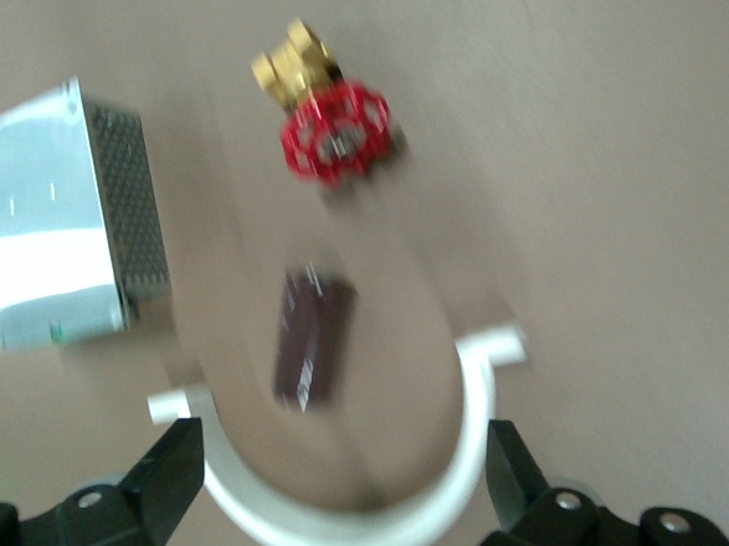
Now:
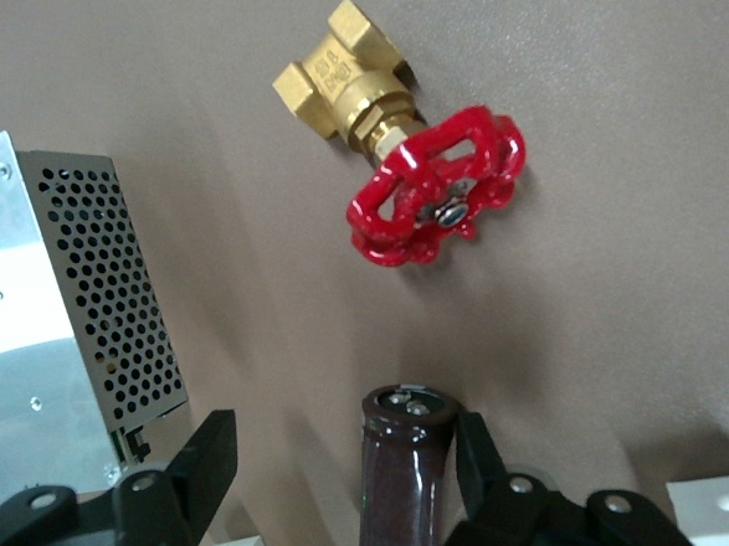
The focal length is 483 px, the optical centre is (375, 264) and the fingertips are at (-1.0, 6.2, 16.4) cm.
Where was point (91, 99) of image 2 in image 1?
[132, 71]
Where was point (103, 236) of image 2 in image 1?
[128, 163]
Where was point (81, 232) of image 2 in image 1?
[114, 156]
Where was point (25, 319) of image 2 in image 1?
[71, 211]
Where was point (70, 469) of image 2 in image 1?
[85, 316]
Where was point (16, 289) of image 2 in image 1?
[69, 191]
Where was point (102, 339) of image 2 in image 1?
[119, 229]
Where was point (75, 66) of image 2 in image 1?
[124, 48]
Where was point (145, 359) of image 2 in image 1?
[146, 250]
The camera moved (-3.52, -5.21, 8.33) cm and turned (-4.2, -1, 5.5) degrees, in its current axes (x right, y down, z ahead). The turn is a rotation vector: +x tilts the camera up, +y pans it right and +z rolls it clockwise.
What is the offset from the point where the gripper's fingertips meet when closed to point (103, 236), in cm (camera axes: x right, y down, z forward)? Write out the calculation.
Match in image 1: (128, 163)
Lens distortion: small
With the camera's turn undone = (128, 163) rotated by (4.2, 1, -5.5) degrees = (124, 151)
Disparity in y = 151 - 236 = -85 px
Pixels from centre = 151 - 264 = -113 px
Depth = (focal length * move down - pixels from centre * move ahead) / disparity = (483 * (-5.21) - (-113) * 8.33) / (-85) = (-2516.43 - (-941.29)) / (-85) = -1575.14 / (-85) = 18.5 cm
Right of the camera = (x - centre x) * depth / focal length = (103 - 375) * 18.5 / 483 = -10.4 cm
Down from the camera = (y - centre y) * depth / focal length = (236 - 264) * 18.5 / 483 = -1.1 cm
From the fingertips = (right, down, depth) - fingertips = (-10.4, -1.1, 18.5) - (-1.0, 6.2, 16.4) = (-9.4, -7.3, 2.1) cm
Between the fingers? no
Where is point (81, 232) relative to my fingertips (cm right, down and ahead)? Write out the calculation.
Match in image 1: (114, 156)
Lens distortion: small
With the camera's turn undone = (114, 156) rotated by (4.2, 1, -5.5) degrees = (109, 145)
Disparity in y = 145 - 232 = -87 px
Pixels from centre = 145 - 264 = -119 px
Depth = (focal length * move down - pixels from centre * move ahead) / disparity = (483 * (-5.21) - (-119) * 8.33) / (-87) = (-2516.43 - (-991.27)) / (-87) = -1525.16 / (-87) = 17.5 cm
Right of the camera = (x - centre x) * depth / focal length = (81 - 375) * 17.5 / 483 = -10.7 cm
Down from the camera = (y - centre y) * depth / focal length = (232 - 264) * 17.5 / 483 = -1.2 cm
From the fingertips = (right, down, depth) - fingertips = (-10.7, -1.2, 17.5) - (-1.0, 6.2, 16.4) = (-9.7, -7.4, 1.1) cm
Between the fingers? no
